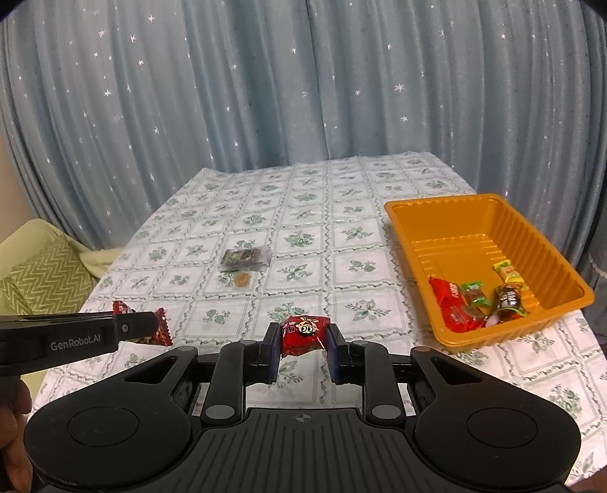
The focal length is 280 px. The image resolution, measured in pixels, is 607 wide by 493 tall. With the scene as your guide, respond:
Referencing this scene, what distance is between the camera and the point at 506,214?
1.187 feet

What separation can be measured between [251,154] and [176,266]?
0.570 meters

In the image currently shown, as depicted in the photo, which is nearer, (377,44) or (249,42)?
(377,44)

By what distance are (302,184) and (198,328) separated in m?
0.458

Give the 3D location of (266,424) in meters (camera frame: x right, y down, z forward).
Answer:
(-0.008, 0.034, 0.054)

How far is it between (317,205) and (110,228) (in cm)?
106.0

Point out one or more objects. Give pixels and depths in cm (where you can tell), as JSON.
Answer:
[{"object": "orange tray", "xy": [448, 206], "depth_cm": 40.8}, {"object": "green zigzag cushion", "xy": [42, 281]}, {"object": "clear packet", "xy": [245, 259]}, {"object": "small round sweet", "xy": [242, 280], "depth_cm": 42.3}]

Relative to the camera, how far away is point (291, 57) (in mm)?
657

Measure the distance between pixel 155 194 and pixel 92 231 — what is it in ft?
1.687

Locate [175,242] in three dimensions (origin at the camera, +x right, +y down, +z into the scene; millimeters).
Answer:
(-272, -44, 570)

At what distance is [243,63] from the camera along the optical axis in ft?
2.399

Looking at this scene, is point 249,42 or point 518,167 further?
point 518,167

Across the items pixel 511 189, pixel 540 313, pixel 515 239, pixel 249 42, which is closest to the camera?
pixel 540 313

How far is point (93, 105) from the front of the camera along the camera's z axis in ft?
2.510

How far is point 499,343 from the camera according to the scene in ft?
0.834

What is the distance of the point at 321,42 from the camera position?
0.640 m

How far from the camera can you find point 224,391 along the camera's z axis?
66 millimetres

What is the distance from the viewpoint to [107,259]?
105.0 cm
